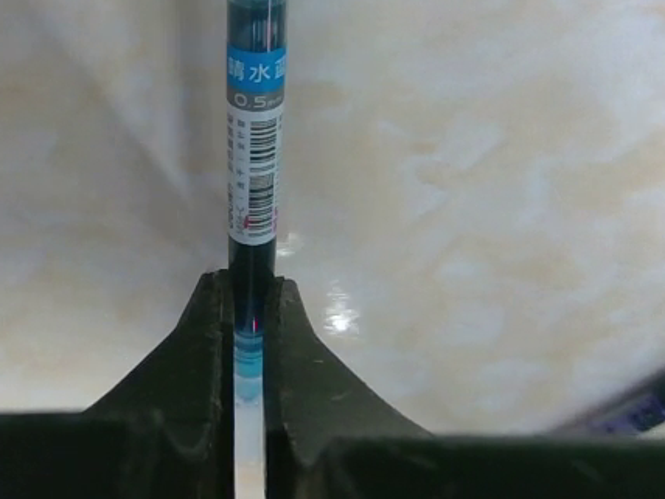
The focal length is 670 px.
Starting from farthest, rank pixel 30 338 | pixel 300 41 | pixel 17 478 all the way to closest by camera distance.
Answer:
pixel 30 338, pixel 300 41, pixel 17 478

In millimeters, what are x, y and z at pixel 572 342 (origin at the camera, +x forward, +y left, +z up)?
(192, -64, -25)

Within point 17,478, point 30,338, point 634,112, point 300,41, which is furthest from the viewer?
point 30,338

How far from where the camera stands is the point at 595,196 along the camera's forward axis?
0.156 metres

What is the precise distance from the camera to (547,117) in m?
0.140

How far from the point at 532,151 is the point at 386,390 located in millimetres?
85

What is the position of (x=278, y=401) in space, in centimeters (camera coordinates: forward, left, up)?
(8.2, 0.7, -1.8)

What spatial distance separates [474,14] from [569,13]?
1.7 cm

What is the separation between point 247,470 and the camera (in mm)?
70

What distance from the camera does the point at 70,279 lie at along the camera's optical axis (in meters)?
0.154

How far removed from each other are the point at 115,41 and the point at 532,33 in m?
0.076

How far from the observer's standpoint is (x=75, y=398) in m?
0.186

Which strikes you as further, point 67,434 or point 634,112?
point 634,112

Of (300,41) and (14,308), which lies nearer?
(300,41)

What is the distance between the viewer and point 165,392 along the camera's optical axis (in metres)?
0.083

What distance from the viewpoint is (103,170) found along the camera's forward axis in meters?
0.134

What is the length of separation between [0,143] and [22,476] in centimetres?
11.4

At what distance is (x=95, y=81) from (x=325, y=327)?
0.285 feet

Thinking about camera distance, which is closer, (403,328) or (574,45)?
(574,45)

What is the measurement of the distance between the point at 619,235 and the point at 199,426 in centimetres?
12.5

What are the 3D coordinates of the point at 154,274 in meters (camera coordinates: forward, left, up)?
(0.157, 0.043, -0.006)

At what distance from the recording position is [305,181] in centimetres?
14.3

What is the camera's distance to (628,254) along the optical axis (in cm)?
17.0
